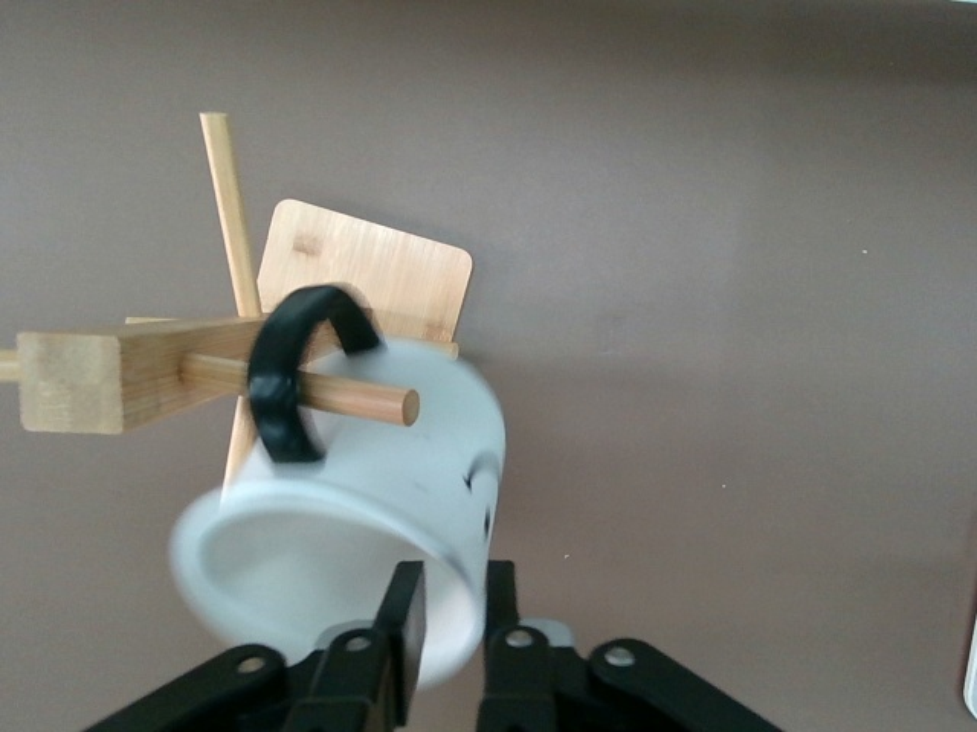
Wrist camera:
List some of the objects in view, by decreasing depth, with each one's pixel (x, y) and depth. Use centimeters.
white object: [287, 555], 17.8 cm
wooden mug rack: [136, 372], 14.8 cm

